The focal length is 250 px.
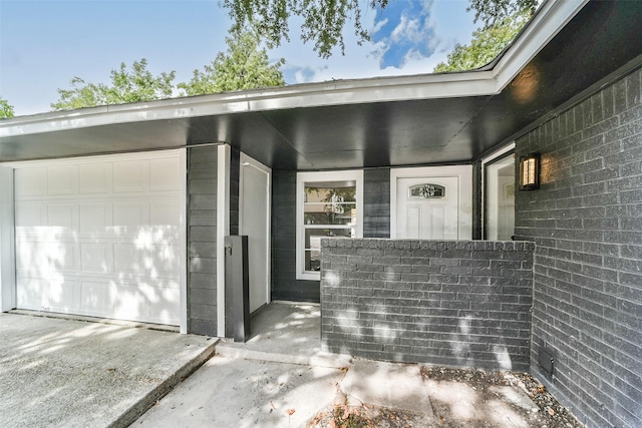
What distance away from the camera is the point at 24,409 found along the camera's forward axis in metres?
1.89

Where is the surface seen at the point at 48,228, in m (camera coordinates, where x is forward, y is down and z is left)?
(3.88, 0.22, 4.20)

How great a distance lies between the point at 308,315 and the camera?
377 centimetres

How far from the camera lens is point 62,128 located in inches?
98.0

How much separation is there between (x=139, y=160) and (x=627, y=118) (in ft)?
15.4

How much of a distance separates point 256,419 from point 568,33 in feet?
9.83

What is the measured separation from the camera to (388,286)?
2555 mm

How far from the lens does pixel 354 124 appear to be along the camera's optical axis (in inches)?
93.1

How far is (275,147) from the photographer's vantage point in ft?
10.5

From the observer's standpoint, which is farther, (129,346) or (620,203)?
(129,346)

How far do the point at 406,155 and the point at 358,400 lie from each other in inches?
115

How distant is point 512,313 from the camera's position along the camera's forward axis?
237cm

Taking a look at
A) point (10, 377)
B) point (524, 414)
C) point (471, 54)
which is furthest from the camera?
point (471, 54)

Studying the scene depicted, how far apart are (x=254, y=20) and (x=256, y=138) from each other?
7.47 feet

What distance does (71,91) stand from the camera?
12461mm

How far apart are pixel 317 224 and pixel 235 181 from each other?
172 cm

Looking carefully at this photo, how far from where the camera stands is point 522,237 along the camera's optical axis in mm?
2486

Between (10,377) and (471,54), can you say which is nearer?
(10,377)

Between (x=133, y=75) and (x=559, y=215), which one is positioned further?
(x=133, y=75)

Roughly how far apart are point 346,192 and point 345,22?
7.93 ft

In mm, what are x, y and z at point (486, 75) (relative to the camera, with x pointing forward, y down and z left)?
(1715, -942, -1123)

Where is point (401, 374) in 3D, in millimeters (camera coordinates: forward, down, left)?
(2334, 1487, -748)

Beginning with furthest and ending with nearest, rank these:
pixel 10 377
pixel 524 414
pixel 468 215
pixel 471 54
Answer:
pixel 471 54, pixel 468 215, pixel 10 377, pixel 524 414
